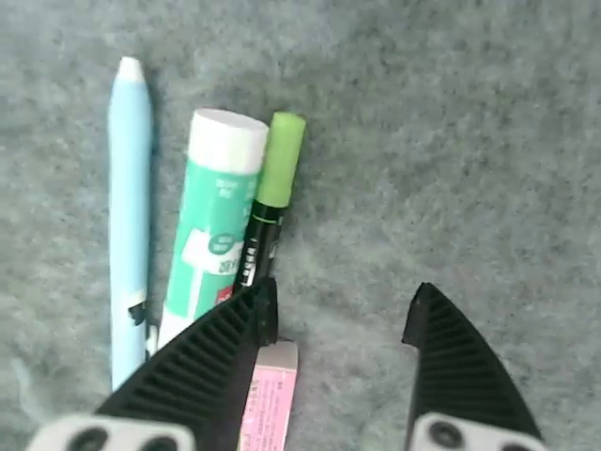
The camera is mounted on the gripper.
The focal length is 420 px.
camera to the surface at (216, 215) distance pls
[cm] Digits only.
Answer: 11.4
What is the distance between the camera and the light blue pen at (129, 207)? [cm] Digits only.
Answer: 11.9
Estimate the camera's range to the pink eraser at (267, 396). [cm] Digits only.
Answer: 13.8
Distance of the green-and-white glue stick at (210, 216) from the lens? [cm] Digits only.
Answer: 11.4
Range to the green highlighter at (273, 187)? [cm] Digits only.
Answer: 11.9
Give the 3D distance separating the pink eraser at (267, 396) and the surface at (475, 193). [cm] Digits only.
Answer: 9.1
